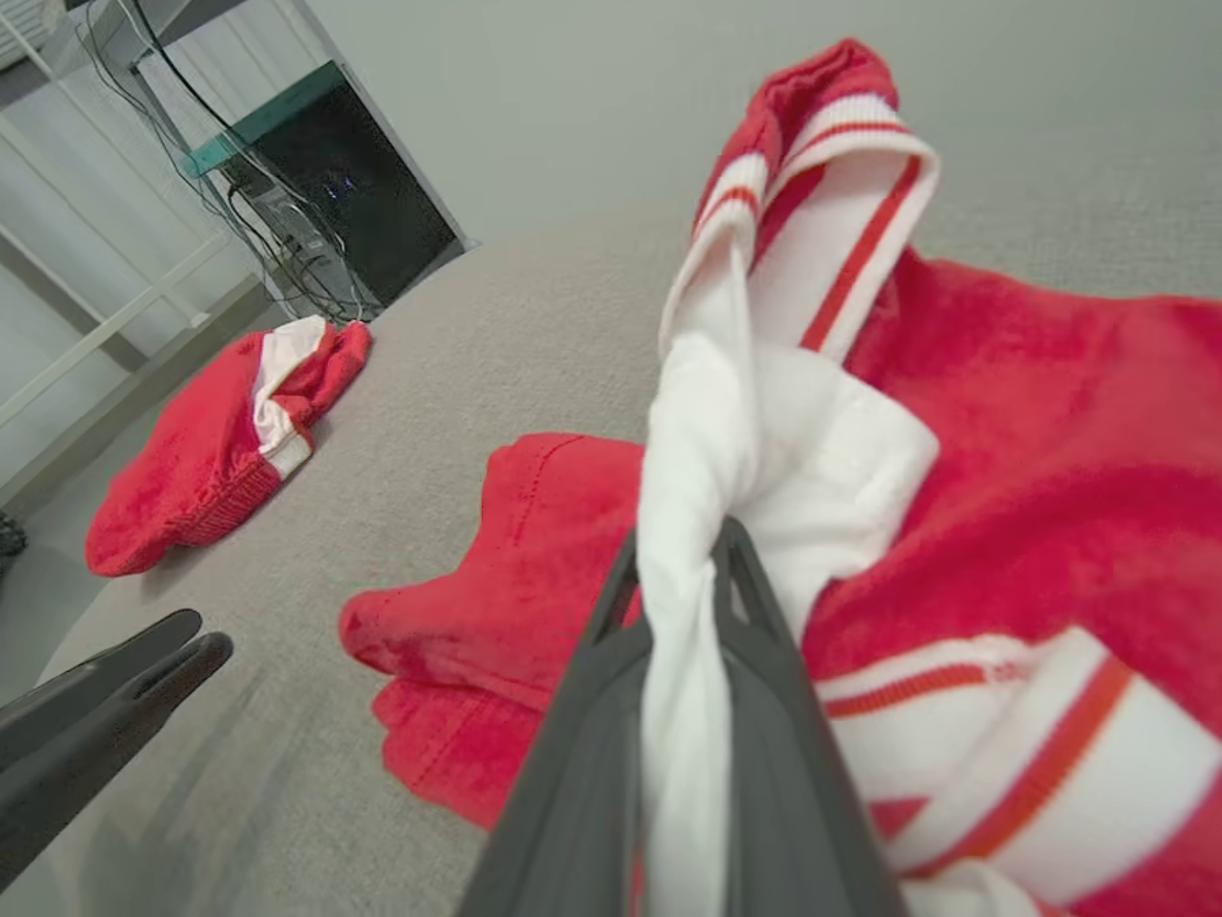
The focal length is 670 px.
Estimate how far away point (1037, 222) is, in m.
0.248
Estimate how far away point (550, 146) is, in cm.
79.1
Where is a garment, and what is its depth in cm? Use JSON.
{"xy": [226, 445], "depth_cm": 36.8}
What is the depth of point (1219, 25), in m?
0.434
